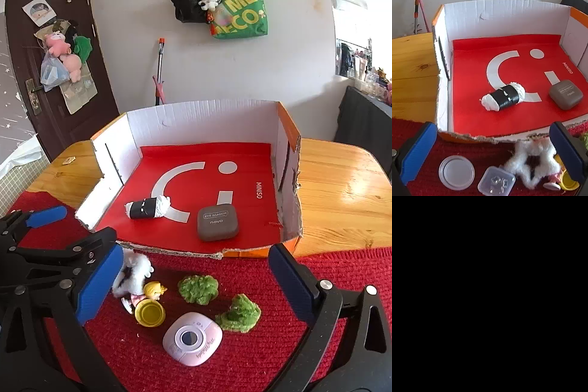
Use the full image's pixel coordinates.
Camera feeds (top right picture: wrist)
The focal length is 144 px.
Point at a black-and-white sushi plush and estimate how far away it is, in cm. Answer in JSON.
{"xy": [504, 99], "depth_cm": 19.0}
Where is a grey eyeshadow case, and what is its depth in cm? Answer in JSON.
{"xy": [565, 94], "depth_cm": 19.8}
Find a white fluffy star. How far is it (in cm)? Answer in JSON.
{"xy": [531, 161], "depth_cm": 14.3}
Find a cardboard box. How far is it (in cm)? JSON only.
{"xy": [506, 16], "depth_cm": 27.2}
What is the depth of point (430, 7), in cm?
108.7
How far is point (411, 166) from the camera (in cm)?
6.2
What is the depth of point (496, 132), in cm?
17.5
